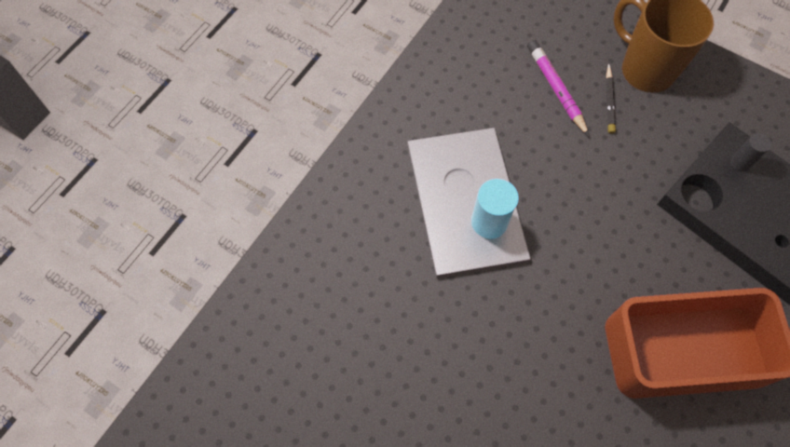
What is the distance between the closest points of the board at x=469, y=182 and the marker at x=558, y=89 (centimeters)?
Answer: Approximately 8.9 centimetres.
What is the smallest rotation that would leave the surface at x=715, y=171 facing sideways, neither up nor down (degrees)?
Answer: Approximately 90 deg.
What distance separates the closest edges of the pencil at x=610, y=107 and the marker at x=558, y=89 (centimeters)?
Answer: Approximately 2.4 centimetres.
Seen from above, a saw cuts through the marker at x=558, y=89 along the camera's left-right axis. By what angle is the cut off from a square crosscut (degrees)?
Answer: Approximately 24 deg.
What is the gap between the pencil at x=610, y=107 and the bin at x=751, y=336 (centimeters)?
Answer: Approximately 21.0 centimetres.
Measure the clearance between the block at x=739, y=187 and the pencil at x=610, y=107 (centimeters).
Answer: Approximately 8.7 centimetres.
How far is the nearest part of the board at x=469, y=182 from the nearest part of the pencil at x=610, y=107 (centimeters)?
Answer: Approximately 12.9 centimetres.
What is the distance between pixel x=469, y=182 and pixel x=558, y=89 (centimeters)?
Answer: Approximately 16.1 centimetres.
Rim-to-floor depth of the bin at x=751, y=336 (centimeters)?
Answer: Approximately 5.0 centimetres.
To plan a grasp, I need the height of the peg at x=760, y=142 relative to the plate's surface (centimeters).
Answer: Approximately 4.4 centimetres.
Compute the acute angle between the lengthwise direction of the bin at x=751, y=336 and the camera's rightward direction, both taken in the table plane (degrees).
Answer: Approximately 5 deg.
